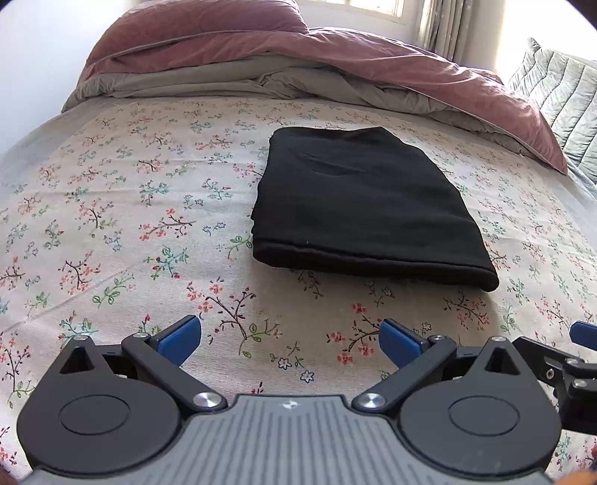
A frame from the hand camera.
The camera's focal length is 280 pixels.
[INFO] black pants position in the image: 358,201
[INFO] pink blanket position in the image: 335,49
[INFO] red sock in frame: false
[INFO] viewer distance to pixel 310,362: 172 mm
[INFO] farther target (pixel 176,281, pixel 151,191): pixel 151,191
